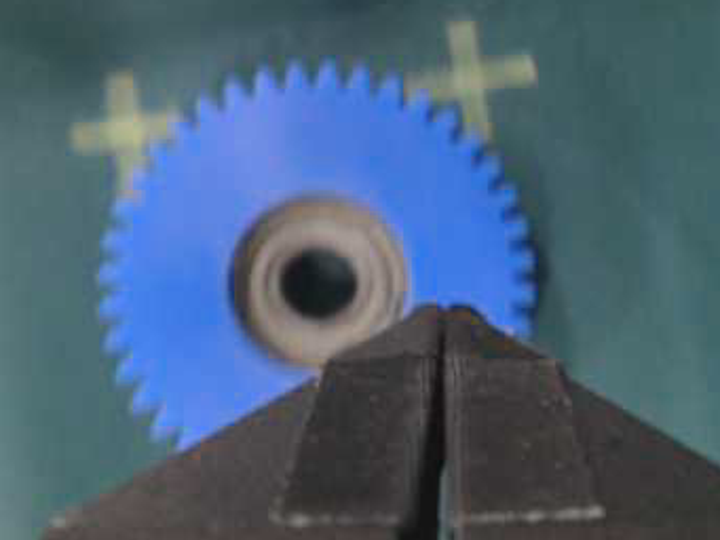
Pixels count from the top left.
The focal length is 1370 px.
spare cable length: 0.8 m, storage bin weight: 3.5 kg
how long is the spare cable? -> the spare cable is 0.8 m long.
In this picture, how far from the camera is the large gear at pixel 317,258? A rough figure will do. -> 27 centimetres
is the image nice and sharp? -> no, it's pretty blurry
How much larger is the depth of the spot at 501,22 than that of the spot at 119,467? A rough figure will do. -> 18 centimetres
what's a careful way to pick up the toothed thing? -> grip it gently, without chipping the teeth
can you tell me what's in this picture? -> a blue toothed wheel with a round metal centre sits on a teal surface with yellowish cross marks, partly hidden by dark gripper jaws.
